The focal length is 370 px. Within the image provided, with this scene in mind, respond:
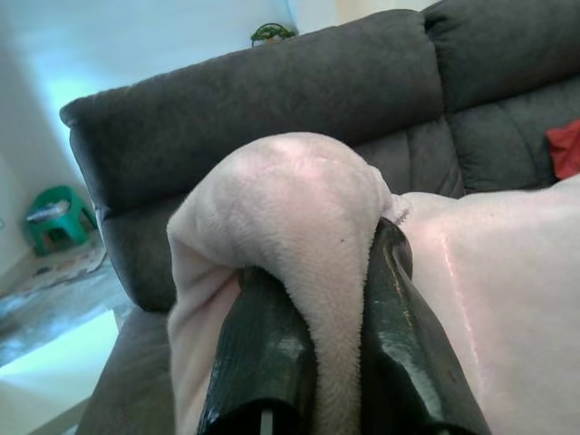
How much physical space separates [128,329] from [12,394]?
0.500 metres

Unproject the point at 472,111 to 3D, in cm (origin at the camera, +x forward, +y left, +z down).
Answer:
(76.1, -37.7, -21.4)

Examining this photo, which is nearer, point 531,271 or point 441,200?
point 531,271

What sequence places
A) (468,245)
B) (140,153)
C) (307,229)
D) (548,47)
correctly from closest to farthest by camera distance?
(307,229)
(468,245)
(140,153)
(548,47)

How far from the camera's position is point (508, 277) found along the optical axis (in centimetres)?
9.5

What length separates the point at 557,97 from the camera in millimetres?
777

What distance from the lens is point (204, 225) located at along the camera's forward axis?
0.076 meters

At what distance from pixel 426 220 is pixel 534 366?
0.046 m

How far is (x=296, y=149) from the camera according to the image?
0.072 meters

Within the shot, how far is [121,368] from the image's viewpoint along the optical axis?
53.8cm

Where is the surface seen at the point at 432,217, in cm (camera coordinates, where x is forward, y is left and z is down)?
(11.3, -4.4, 0.1)

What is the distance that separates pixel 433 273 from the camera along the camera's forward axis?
0.098 m

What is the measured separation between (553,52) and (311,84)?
1.780ft

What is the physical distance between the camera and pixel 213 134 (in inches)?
24.04

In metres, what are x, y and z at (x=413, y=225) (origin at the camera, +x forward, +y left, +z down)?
(0.111, -0.037, 0.003)

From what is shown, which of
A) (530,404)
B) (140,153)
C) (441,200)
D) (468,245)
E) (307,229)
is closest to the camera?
(307,229)

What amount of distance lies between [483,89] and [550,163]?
20.4 cm

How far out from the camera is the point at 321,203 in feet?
0.207

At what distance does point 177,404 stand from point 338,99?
599 millimetres

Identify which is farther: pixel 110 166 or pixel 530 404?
pixel 110 166

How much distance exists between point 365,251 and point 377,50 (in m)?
0.687

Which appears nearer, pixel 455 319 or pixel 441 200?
pixel 455 319

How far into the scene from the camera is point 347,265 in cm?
6.0
